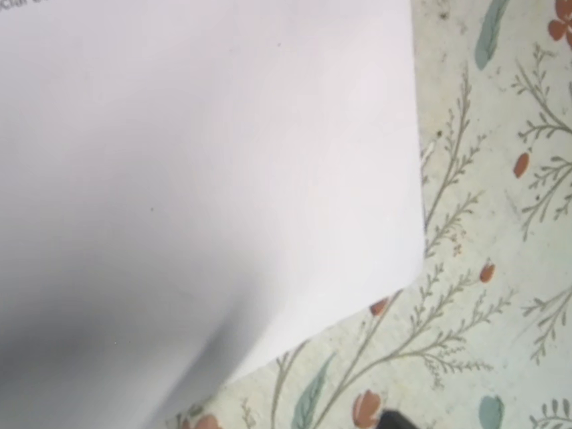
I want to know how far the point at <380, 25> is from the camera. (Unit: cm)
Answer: 13.9 cm
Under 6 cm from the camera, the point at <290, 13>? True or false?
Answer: false
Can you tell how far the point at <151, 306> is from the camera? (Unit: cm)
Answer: 10.8 cm
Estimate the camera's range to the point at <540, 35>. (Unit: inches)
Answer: 7.2 in
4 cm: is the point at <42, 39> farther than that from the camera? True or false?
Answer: true
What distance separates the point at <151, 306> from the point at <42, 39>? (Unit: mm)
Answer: 63 mm
